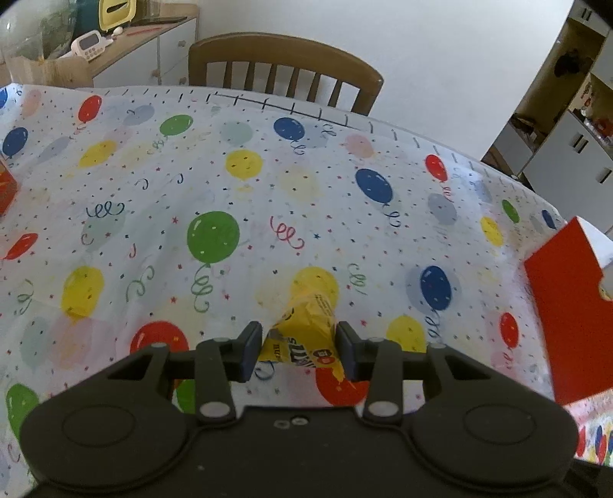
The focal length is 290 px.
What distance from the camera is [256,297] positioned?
0.202 meters

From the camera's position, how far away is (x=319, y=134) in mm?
329

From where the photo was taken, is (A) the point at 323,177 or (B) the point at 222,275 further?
(A) the point at 323,177

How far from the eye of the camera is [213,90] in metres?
0.339

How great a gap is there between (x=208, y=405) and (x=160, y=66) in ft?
2.671

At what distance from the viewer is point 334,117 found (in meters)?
0.359

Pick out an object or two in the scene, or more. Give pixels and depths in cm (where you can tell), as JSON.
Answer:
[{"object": "small pinkish clock", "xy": [90, 44]}, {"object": "party tablecloth", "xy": [268, 199], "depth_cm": 25.5}, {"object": "candy pouch", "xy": [302, 326], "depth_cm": 13.1}, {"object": "wooden chair", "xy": [287, 53], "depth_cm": 52.3}, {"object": "sideboard", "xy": [153, 50], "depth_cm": 48.6}]

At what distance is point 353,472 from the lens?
0.137 feet

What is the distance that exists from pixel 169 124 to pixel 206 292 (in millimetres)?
227

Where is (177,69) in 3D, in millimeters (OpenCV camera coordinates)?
(-375, -580, 662)

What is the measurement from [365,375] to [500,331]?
0.226 metres

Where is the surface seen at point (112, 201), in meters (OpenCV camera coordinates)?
(-0.174, -0.055, 0.217)

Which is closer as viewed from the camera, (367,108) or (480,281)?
(480,281)

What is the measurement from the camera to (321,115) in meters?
0.354

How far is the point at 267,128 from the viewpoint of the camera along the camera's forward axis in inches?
12.39

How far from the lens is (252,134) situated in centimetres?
30.3

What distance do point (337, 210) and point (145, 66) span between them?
61.6 centimetres
